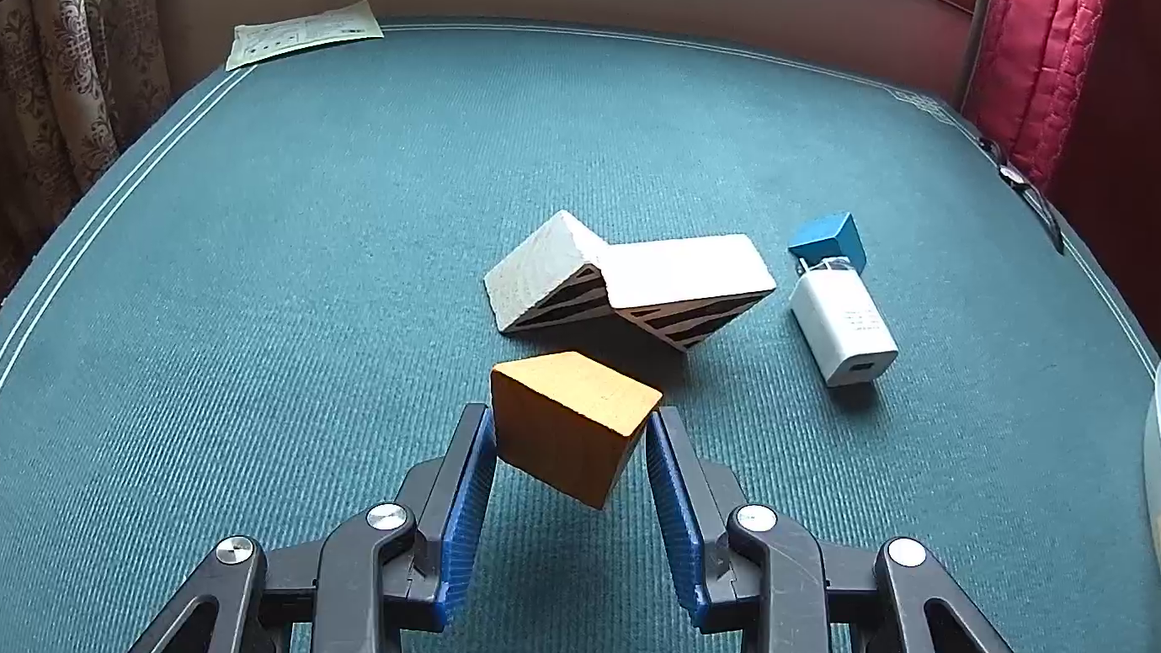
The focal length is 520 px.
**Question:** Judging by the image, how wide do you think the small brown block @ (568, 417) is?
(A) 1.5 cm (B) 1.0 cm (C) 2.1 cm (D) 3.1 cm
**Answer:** D

